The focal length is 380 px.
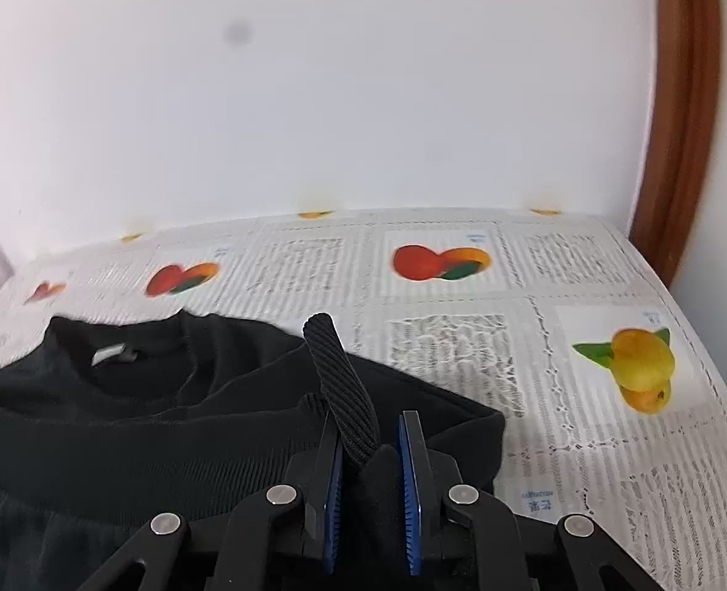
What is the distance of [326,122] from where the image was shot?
343 millimetres

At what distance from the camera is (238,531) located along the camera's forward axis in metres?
0.061

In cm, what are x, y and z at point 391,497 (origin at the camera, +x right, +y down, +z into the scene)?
(0.7, 5.3, 9.0)

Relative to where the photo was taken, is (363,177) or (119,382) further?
(363,177)

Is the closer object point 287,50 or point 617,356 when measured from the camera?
point 617,356

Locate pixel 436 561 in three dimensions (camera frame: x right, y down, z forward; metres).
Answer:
(0.014, 0.051, 0.059)

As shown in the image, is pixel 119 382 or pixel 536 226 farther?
pixel 536 226

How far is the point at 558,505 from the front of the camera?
0.472 feet

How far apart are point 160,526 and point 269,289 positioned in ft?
0.824

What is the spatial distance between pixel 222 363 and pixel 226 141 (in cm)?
25.3

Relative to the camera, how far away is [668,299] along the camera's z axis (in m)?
0.244

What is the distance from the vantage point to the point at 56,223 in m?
0.425

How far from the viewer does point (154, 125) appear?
34.4 centimetres

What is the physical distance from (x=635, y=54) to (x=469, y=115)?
198 millimetres

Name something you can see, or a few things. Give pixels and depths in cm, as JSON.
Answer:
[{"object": "ribbed hem", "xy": [340, 379], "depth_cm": 11.6}]

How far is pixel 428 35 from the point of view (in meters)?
0.281

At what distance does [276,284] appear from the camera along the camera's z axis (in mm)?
307

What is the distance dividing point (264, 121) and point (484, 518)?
0.377m
